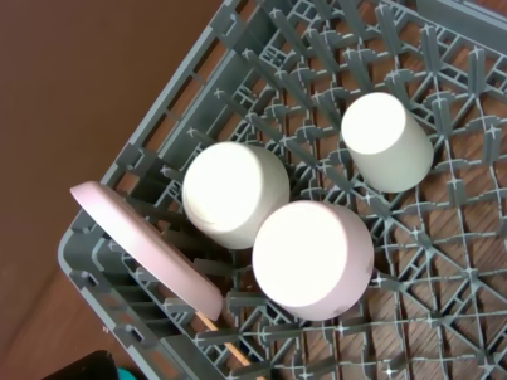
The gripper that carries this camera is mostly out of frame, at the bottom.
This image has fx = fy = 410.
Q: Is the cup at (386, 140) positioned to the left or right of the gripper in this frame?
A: right
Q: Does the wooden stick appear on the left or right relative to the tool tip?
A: left
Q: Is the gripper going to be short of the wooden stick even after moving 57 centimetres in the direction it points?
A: Nope
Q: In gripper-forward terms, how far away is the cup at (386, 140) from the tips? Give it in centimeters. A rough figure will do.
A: 27
